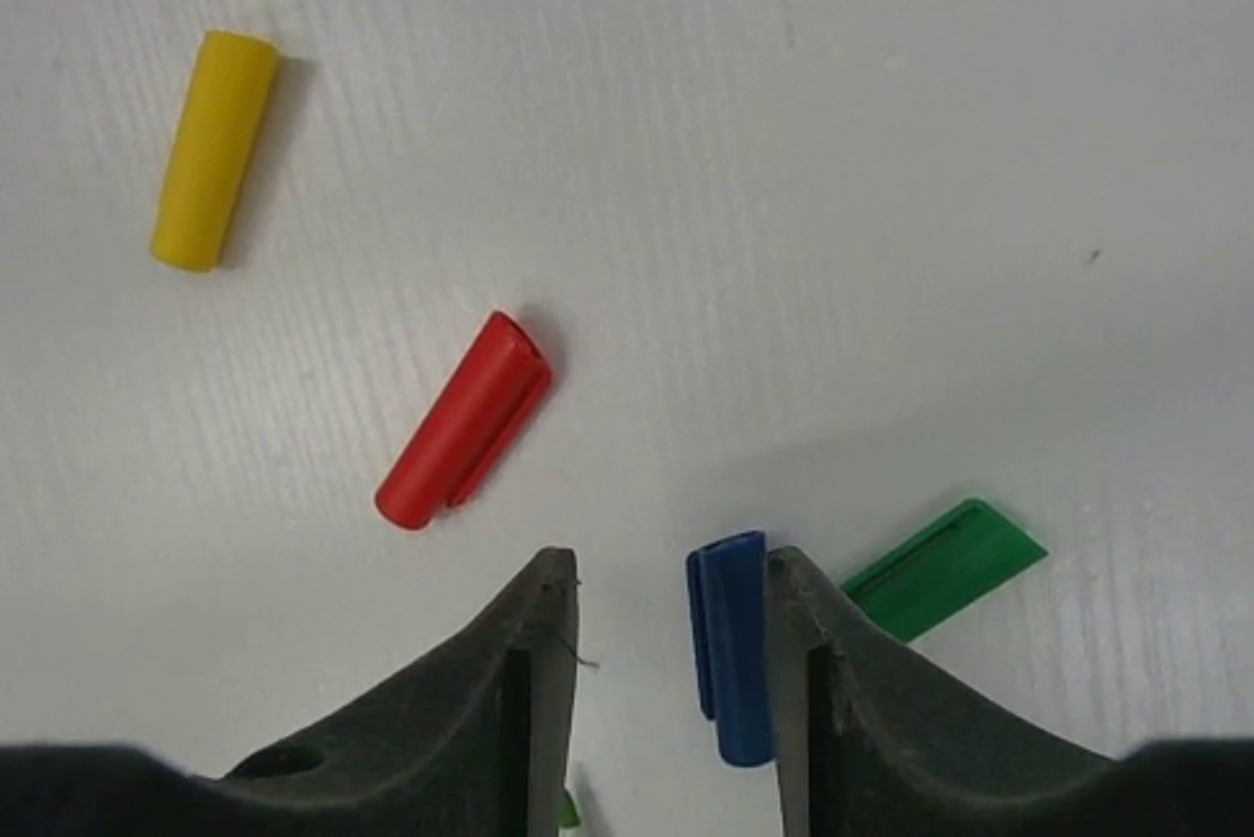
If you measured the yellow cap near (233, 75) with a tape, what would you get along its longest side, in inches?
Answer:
1.6 in
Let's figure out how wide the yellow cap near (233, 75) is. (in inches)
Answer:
0.5 in
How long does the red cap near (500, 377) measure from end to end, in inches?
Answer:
1.6 in
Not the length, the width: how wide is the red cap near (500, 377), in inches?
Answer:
0.6 in
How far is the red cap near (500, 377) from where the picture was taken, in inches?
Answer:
6.7 in
